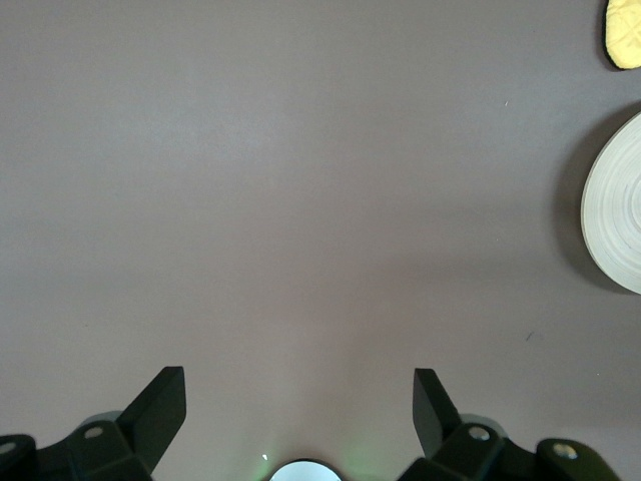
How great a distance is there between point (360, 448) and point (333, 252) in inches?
14.57

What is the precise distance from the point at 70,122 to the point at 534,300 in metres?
0.795

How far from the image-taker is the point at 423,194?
60.4cm

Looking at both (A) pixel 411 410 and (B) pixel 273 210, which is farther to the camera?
(A) pixel 411 410

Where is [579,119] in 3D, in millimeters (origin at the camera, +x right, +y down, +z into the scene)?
(380, -186, 572)

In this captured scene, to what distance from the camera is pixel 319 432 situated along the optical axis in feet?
2.294

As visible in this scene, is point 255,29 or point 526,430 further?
point 526,430

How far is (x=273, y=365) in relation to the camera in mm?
675

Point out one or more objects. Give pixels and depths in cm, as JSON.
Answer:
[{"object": "plate", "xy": [616, 206], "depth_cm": 57.4}]

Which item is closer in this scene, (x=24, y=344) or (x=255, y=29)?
(x=255, y=29)

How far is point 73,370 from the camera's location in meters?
0.696

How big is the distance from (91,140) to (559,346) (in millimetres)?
833

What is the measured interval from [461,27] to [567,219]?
33.3 centimetres

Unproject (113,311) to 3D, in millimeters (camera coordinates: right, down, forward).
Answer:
(-364, 115, 668)

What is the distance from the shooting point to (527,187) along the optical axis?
1.952 feet

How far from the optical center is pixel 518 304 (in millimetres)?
634

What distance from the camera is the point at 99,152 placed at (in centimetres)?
61.2

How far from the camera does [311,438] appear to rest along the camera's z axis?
70.3cm
